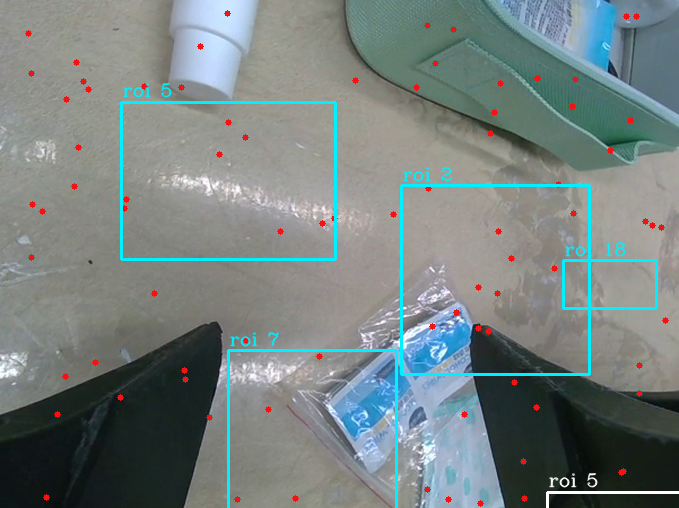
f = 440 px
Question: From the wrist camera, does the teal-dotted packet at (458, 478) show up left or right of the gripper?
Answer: right

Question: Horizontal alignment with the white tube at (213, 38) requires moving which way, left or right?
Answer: left

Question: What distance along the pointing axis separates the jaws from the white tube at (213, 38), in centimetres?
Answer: 9.8 cm

